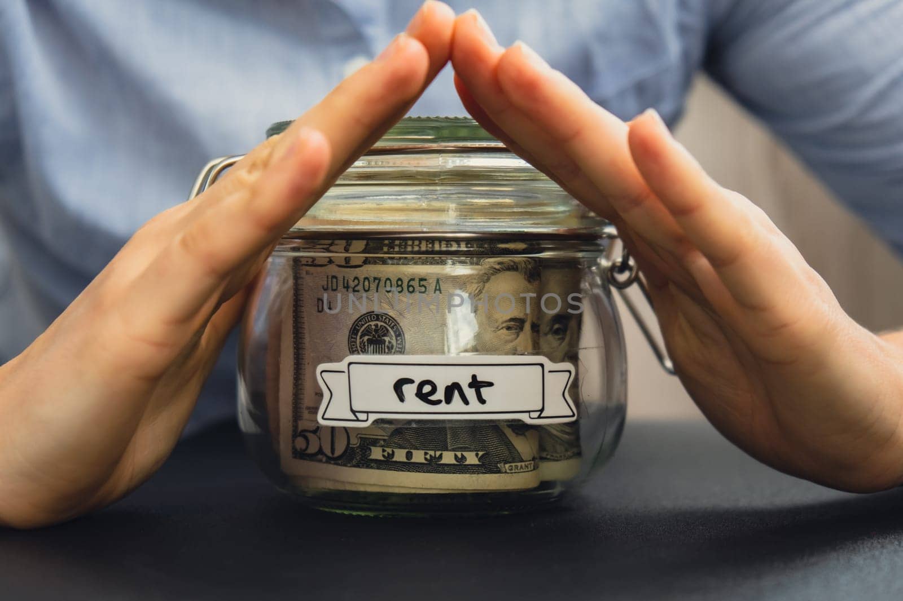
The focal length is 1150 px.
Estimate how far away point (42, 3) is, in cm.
46.8
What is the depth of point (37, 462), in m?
0.279
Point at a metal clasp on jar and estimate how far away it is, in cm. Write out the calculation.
Pixel: (621, 284)
Endpoints: (621, 243), (672, 375)
Span in the image = √((672 - 621)² + (375 - 243)²) = 142 px
True span ≈ 4.4 cm
Depth = focal length · true span / span in the image = 1150 · 4.4 / 142 = 35.6 cm
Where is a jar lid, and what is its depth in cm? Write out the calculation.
Pixel: (445, 188)
Endpoints: (266, 131), (608, 223)
Span in the image = √((608 - 266)² + (223 - 131)²) = 354 px
True span ≈ 9.3 cm
Depth = focal length · true span / span in the image = 1150 · 9.3 / 354 = 30.2 cm
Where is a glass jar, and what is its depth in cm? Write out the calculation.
Pixel: (434, 334)
Endpoints: (275, 482), (579, 204)
Span in the image = √((579 - 275)² + (482 - 204)²) = 412 px
True span ≈ 10.7 cm
Depth = focal length · true span / span in the image = 1150 · 10.7 / 412 = 29.9 cm
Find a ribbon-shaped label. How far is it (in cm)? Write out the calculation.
Pixel: (443, 389)
Endpoints: (320, 387), (566, 389)
Span in the image = √((566 - 320)² + (389 - 387)²) = 246 px
True span ≈ 6.1 cm
Depth = focal length · true span / span in the image = 1150 · 6.1 / 246 = 28.5 cm
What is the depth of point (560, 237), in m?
0.310
